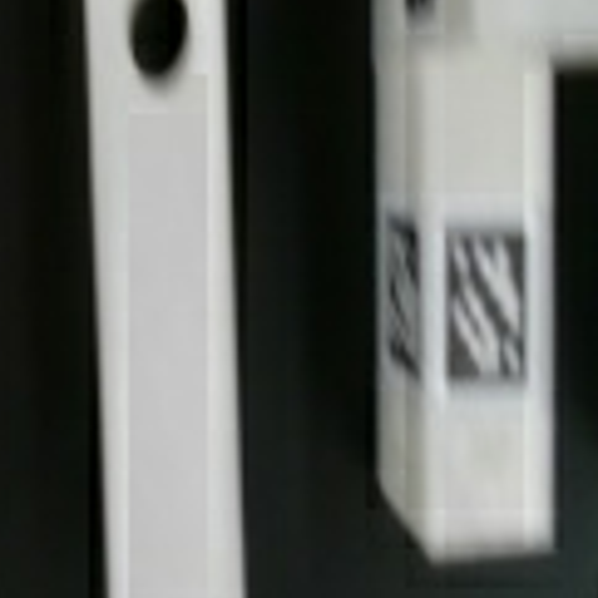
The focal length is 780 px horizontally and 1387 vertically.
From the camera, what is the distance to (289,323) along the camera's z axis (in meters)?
0.205

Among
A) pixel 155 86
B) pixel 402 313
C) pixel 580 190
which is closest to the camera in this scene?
pixel 155 86

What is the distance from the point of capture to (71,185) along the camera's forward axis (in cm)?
19.4

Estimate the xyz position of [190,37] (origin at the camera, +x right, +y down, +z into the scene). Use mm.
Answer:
(-24, -32, 167)

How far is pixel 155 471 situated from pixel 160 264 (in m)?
0.026

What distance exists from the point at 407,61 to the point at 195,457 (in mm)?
70

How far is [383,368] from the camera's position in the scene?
20.4 centimetres

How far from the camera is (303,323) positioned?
0.675 feet

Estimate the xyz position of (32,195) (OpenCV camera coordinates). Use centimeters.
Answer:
(-6.8, -1.5, 19.2)

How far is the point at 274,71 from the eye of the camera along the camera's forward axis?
0.200 meters

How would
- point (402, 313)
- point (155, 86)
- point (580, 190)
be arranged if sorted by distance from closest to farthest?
point (155, 86)
point (402, 313)
point (580, 190)

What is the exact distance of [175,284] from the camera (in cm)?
16.9

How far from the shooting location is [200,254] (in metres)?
0.169

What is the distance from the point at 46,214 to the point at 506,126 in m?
0.111

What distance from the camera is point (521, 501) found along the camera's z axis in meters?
0.183

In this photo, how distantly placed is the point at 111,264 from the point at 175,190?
17mm

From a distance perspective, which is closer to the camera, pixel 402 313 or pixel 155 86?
pixel 155 86

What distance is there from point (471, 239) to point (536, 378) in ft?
0.075

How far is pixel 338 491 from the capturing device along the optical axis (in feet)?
0.689

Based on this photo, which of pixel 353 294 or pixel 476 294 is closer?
pixel 476 294

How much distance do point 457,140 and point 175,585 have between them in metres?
0.083

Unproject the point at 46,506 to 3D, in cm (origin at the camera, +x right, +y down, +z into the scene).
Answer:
(-6.5, 3.0, 19.8)

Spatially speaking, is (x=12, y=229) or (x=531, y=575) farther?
(x=531, y=575)
